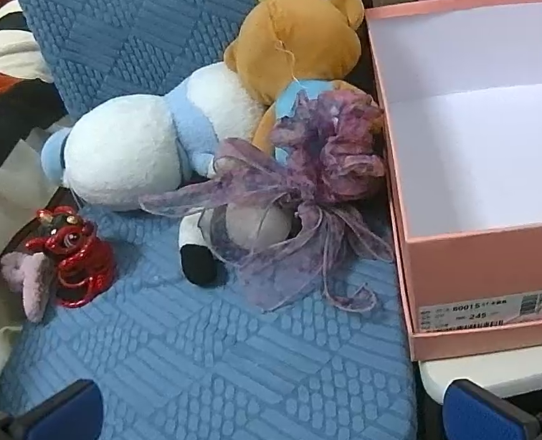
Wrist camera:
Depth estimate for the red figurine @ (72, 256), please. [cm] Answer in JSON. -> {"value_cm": 46.0}
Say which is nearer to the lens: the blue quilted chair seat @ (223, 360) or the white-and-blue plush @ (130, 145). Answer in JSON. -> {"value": "blue quilted chair seat"}
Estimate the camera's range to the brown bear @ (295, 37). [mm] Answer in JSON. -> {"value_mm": 432}
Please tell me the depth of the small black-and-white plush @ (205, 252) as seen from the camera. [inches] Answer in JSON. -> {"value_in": 17.9}
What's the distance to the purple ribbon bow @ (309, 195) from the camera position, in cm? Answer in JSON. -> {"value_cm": 40.6}
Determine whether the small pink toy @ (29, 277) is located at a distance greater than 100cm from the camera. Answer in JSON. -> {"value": false}
